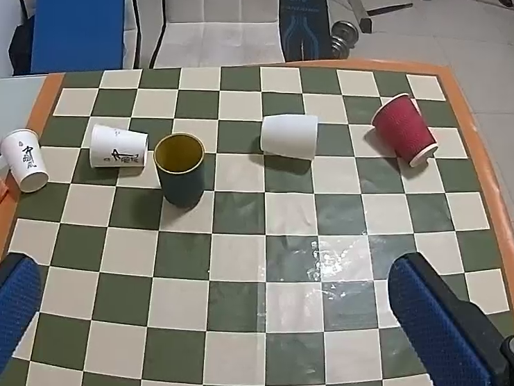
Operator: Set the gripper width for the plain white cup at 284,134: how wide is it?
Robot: About 87 millimetres.
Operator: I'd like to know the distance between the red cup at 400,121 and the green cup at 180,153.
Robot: About 362 millimetres.
